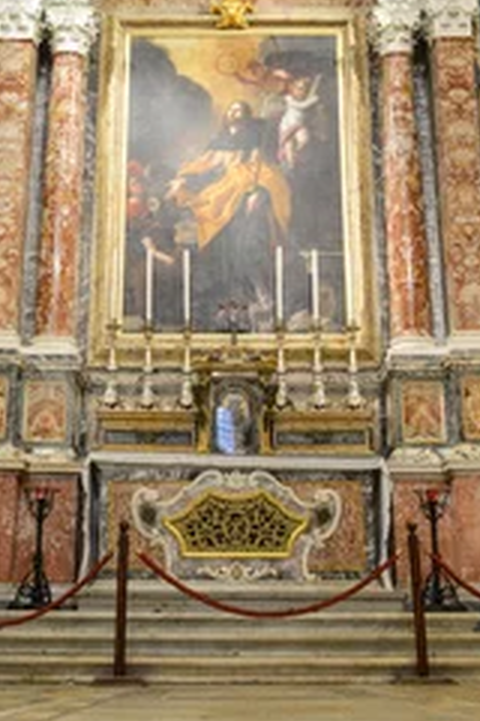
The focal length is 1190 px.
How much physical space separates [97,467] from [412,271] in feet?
10.6

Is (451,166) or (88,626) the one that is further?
(451,166)

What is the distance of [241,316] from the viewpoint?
10828mm

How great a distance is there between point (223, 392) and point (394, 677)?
436 centimetres

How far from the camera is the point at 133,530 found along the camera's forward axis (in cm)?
971

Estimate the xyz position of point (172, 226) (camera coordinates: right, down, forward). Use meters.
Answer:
(-0.63, -1.25, 11.05)

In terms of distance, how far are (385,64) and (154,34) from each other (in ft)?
7.68

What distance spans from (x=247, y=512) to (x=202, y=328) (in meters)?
1.87

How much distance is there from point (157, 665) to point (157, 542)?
11.7 feet

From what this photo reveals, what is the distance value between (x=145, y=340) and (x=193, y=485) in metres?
1.55

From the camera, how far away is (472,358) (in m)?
10.3

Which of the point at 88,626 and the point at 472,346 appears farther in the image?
the point at 472,346

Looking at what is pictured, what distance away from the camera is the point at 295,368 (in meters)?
10.7

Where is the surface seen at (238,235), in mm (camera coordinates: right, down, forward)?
(-13, -1165, 11045)

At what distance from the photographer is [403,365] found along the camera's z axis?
10.4 m

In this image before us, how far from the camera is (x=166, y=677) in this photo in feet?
19.9

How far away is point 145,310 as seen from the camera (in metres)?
10.8

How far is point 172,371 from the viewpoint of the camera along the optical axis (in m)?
10.6

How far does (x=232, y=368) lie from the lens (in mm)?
10064

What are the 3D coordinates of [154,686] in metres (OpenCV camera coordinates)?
(-0.38, 1.39, 5.50)

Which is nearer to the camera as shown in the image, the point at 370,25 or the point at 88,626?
the point at 88,626
